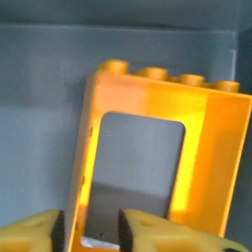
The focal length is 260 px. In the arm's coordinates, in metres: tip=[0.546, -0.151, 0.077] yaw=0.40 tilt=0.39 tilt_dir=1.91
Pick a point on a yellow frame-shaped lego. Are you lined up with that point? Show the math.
Yellow frame-shaped lego: pixel (213, 150)
Where the gripper would land: (89, 185)
Gap right in the image ≈ 0.058 m
Gap up in the image ≈ 0.020 m
Image right, in the arm's axes = (cos(yaw), sin(yaw)) = (cos(0.40), sin(0.40)) = (0.921, 0.389)
Image up, in the arm's axes = (-sin(yaw), cos(yaw)) = (-0.389, 0.921)
Move = gap right × image right + gap up × image up = 0.058 × (0.921, 0.389) + 0.020 × (-0.389, 0.921) = (0.046, 0.041) m
New position = tip + move = (0.546, -0.151) + (0.046, 0.041) = (0.592, -0.110) m
Length of the move = √(0.046² + 0.041²) = 0.062 m
Lined up (within 0.02 m)? 0.062 ≥ 0.02, so no
